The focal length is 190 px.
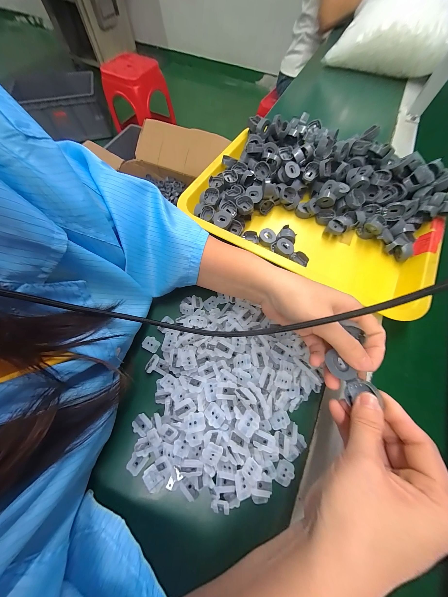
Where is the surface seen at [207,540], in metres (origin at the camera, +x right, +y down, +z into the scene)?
(-0.016, 0.232, 0.181)

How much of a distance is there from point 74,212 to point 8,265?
6.0 cm

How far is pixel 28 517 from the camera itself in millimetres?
116

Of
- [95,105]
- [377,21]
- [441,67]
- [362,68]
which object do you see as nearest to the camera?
[441,67]

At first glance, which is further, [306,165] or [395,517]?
[306,165]

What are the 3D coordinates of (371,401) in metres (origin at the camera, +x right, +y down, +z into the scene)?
(0.119, 0.083, 0.152)

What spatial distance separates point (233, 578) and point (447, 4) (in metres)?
1.08

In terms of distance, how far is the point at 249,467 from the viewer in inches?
7.08

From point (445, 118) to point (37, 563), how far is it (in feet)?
2.97

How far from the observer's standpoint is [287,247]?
0.29 meters

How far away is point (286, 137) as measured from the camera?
1.157ft

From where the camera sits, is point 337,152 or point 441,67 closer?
point 337,152

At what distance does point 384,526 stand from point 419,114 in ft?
2.52

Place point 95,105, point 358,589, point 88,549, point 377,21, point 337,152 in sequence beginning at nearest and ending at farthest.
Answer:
point 358,589 → point 88,549 → point 337,152 → point 377,21 → point 95,105

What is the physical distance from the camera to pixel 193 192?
31.6cm

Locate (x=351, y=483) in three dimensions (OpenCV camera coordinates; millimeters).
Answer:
(81, 118, 120)

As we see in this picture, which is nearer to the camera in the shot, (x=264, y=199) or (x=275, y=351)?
(x=275, y=351)

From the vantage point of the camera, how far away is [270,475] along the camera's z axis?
0.629ft

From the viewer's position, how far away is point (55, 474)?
13.1 cm

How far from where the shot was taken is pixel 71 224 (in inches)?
6.35

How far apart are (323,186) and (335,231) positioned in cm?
8.0

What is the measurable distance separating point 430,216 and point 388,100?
496 millimetres

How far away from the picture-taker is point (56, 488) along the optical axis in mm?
129
